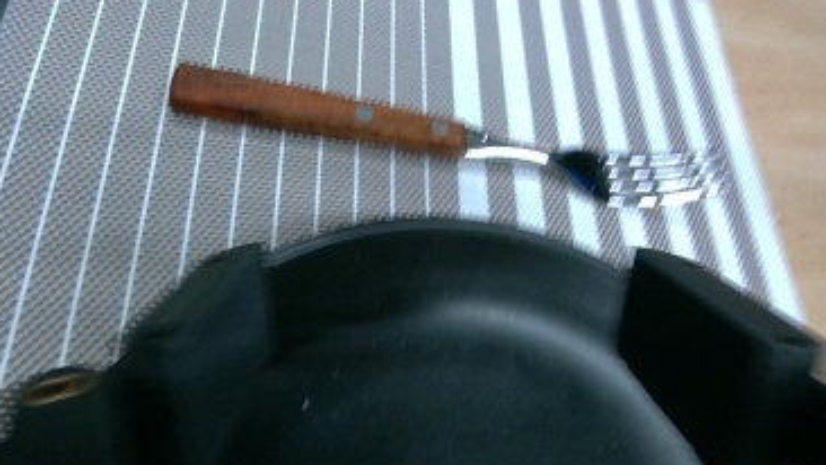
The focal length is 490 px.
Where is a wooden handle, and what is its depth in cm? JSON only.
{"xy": [231, 95], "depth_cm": 15.6}
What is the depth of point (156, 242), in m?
0.144
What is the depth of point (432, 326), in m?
0.147
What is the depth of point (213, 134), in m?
0.160
